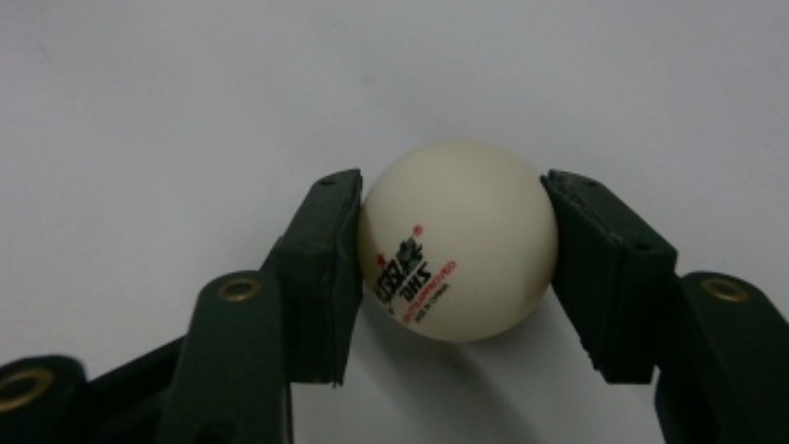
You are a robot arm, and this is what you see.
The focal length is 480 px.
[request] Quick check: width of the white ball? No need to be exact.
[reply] Somewhere near 3 centimeters.
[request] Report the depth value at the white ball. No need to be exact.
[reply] Around 7 centimeters.
